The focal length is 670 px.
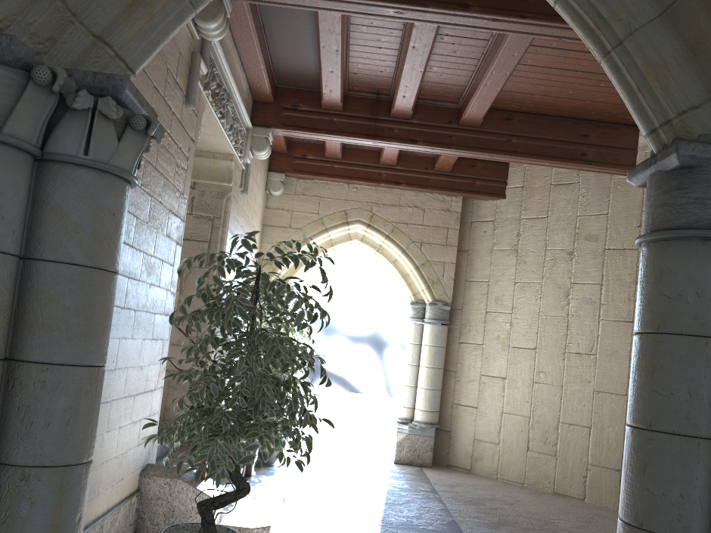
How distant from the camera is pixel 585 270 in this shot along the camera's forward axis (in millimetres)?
6491

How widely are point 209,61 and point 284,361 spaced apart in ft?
6.84

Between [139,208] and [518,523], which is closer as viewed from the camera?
[139,208]

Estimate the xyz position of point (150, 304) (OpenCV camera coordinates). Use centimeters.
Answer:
(-103, 19, 334)

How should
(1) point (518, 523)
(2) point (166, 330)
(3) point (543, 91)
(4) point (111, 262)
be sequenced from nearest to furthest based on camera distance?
(4) point (111, 262)
(2) point (166, 330)
(1) point (518, 523)
(3) point (543, 91)

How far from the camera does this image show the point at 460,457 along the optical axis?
23.2 feet

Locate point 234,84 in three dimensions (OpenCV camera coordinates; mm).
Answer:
(-833, -1248, 4667)

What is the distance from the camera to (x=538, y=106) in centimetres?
565

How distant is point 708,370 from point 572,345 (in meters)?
5.11

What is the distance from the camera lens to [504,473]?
669 centimetres

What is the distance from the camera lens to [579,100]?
5441 mm

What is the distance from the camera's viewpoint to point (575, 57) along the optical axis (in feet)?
15.5

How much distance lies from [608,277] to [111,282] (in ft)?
18.2

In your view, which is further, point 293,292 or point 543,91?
point 543,91

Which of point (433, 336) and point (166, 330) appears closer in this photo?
point (166, 330)

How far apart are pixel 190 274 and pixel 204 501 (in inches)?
103

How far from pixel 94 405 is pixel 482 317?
5.94 m

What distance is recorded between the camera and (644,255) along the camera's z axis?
1.70m

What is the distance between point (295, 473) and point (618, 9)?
5.02 m

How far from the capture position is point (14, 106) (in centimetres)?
146

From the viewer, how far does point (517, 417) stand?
6702mm

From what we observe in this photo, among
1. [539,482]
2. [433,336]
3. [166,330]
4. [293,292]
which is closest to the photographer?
[293,292]

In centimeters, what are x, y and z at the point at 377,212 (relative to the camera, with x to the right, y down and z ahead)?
(23, -58, 733)
